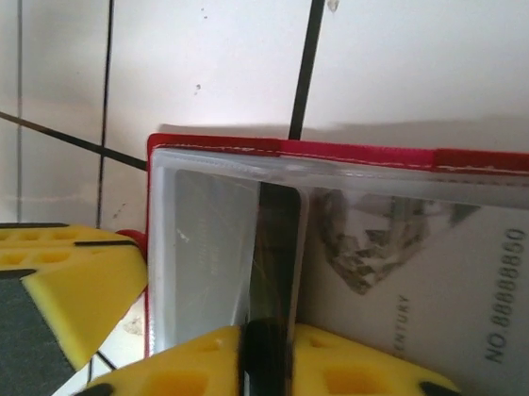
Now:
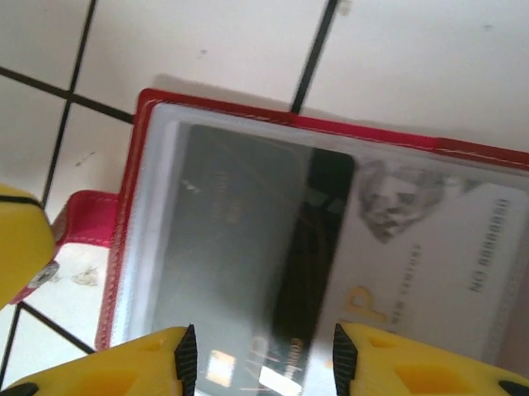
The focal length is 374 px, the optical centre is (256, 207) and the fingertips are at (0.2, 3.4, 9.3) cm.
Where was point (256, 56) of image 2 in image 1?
[248, 79]
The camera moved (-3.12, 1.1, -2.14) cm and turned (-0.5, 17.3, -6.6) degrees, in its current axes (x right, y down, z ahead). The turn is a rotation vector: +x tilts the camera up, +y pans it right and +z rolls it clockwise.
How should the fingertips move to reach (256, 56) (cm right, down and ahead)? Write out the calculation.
Match in image 1: (248, 79)
Lens distortion: small
Corrected for the turn = (248, 79) rotated by (0.5, -17.3, 6.6) degrees = (147, 62)
Shift in x = 147 − 256 = -109 px
Pixels from centre = 147 − 256 = -109 px
Depth = (focal length × move right − pixels from centre × move ahead) / shift = (374 × (-3.12) − (-109) × (-2.14)) / (-109) = (-1166.88 − 233.26) / (-109) = -1400.14 / (-109) = 12.8 cm
Right of the camera = (x − centre x) × depth / focal length = (256 − 256) × 12.8 / 374 = 0.0 cm
Down from the camera = (y − centre y) × depth / focal length = (56 − 207) × 12.8 / 374 = -5.2 cm
Offset = (right, down, depth) − fingertips = (0.0, -5.2, 12.8) − (0.2, 3.4, 9.3) = (-0.2, -8.6, 3.5) cm
Would the fingertips close on that exact spot? no
